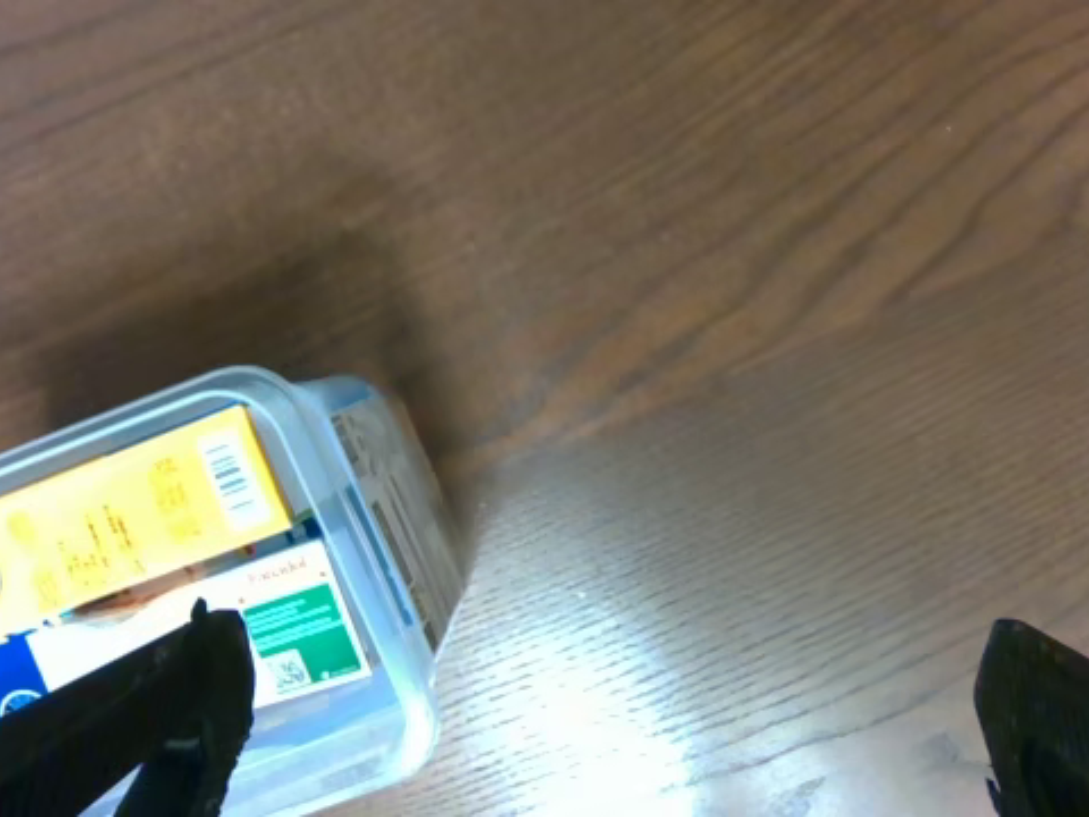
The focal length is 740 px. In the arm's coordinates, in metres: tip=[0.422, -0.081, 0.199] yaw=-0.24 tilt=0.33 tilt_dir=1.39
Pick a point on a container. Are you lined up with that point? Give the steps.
Container: pixel (343, 738)
Spot straight below the gripper: (625, 439)
Gap right in the image: about -0.097 m
Gap up in the image: about -0.099 m
Image right, in the arm's axes = (cos(yaw), sin(yaw)) = (cos(-0.24), sin(-0.24)) = (0.971, -0.238)
Image up, in the arm's axes = (-sin(yaw), cos(yaw)) = (0.238, 0.971)
Move = gap right * image right + gap up * image up = -0.097 * (0.971, -0.238) + (-0.099) * (0.238, 0.971) = (-0.118, -0.073) m
Goal = tip + move = (0.422, -0.081) + (-0.118, -0.073) = (0.304, -0.154) m
Distance to move = sqrt((-0.118)^2 + (-0.073)^2) = 0.139 m
Lined up (within 0.02 m)? 0.139 >= 0.02, so no
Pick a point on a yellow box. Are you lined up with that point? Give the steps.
Yellow box: pixel (173, 500)
Spot straight below the gripper: (625, 439)
Gap right in the image: about -0.133 m
Gap up in the image: about -0.007 m
Image right, in the arm's axes = (cos(yaw), sin(yaw)) = (cos(-0.24), sin(-0.24)) = (0.971, -0.238)
Image up, in the arm's axes = (-sin(yaw), cos(yaw)) = (0.238, 0.971)
Move = gap right * image right + gap up * image up = -0.133 * (0.971, -0.238) + (-0.007) * (0.238, 0.971) = (-0.131, 0.025) m
Goal = tip + move = (0.422, -0.081) + (-0.131, 0.025) = (0.291, -0.056) m
Distance to move = sqrt((-0.131)^2 + 0.025^2) = 0.133 m
Lined up (within 0.02 m)? 0.133 >= 0.02, so no
